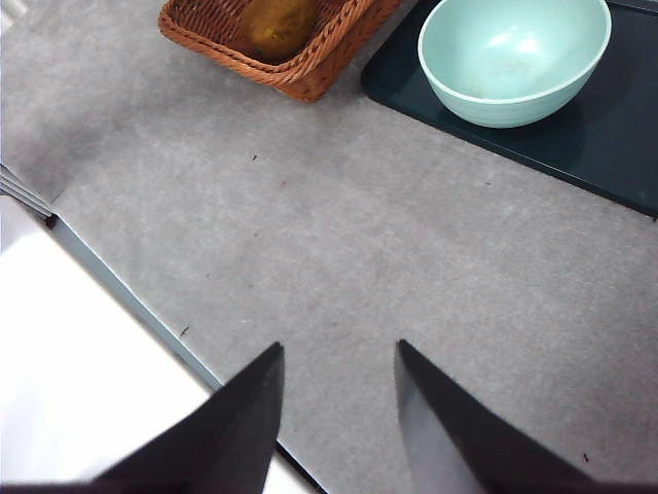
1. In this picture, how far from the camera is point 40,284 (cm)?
41.4 cm.
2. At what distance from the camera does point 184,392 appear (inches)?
13.0 in.
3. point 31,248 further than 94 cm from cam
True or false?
False.
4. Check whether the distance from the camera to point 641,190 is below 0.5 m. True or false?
True.
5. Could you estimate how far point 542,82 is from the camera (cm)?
34.5 cm.
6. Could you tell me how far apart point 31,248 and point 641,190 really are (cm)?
50.1 cm.
